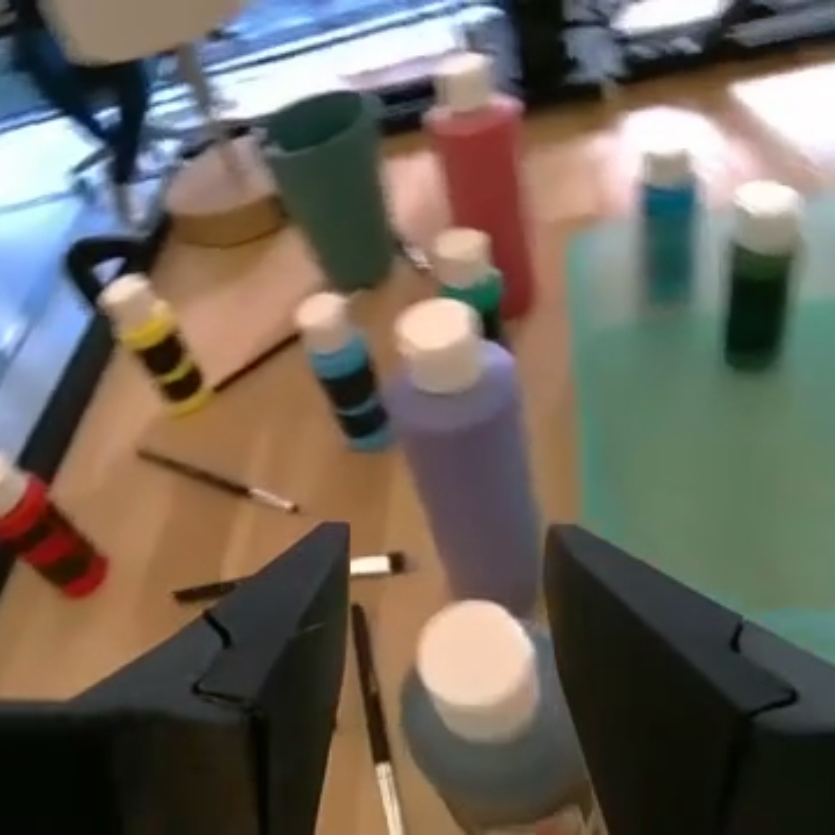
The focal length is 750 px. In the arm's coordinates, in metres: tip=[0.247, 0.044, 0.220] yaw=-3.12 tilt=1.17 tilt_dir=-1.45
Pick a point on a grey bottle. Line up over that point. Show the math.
Grey bottle: at (483, 694)
Where the gripper would land: (518, 798)
Gap right in the image: about -0.003 m
Gap up in the image: about 0.014 m
Image right, in the arm's axes = (cos(yaw), sin(yaw)) = (cos(-3.12), sin(-3.12)) = (-1.000, -0.022)
Image up, in the arm's axes = (-sin(yaw), cos(yaw)) = (0.022, -1.000)
Move = gap right * image right + gap up * image up = -0.003 * (-1.000, -0.022) + 0.014 * (0.022, -1.000) = (0.003, -0.014) m
Goal = tip + move = (0.247, 0.044) + (0.003, -0.014) = (0.250, 0.030) m
Length of the move = sqrt(0.003^2 + (-0.014)^2) = 0.014 m
Already lined up (within 0.02 m)? 0.014 < 0.02, so yes
